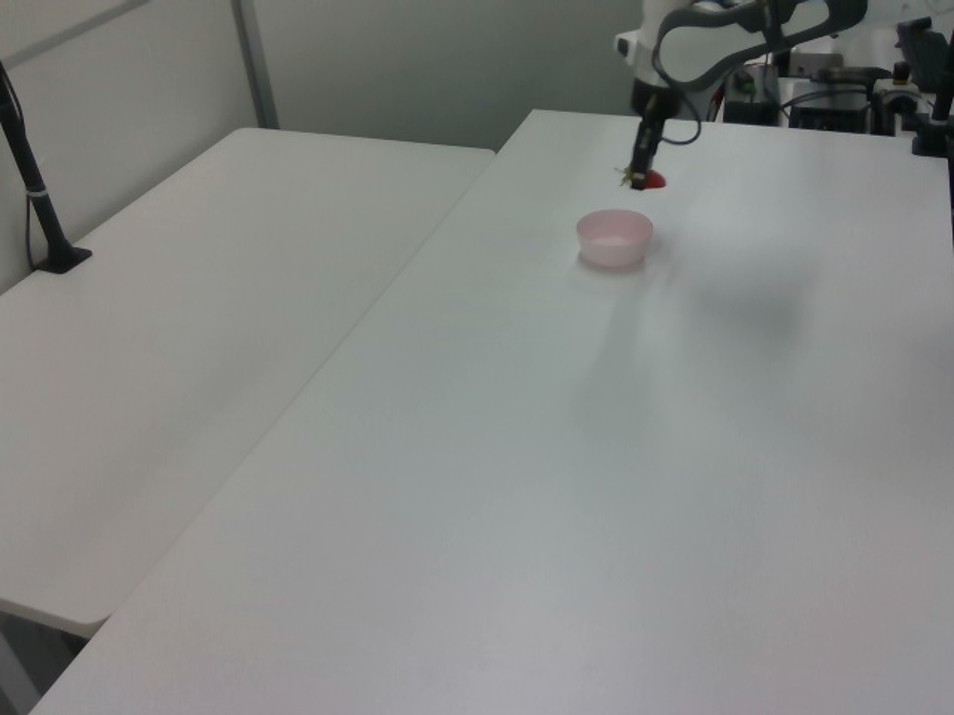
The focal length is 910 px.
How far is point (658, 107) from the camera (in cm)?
128.1
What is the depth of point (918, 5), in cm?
96.4
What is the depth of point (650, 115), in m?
1.291
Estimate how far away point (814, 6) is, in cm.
99.2
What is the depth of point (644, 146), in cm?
129.7
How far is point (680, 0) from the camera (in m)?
1.164
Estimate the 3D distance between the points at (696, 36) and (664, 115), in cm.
21.4
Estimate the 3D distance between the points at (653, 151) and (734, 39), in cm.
29.2
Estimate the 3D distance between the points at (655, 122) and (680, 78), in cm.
17.9
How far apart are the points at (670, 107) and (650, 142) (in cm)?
6.0
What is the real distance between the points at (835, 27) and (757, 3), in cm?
9.1
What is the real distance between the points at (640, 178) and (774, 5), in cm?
38.3
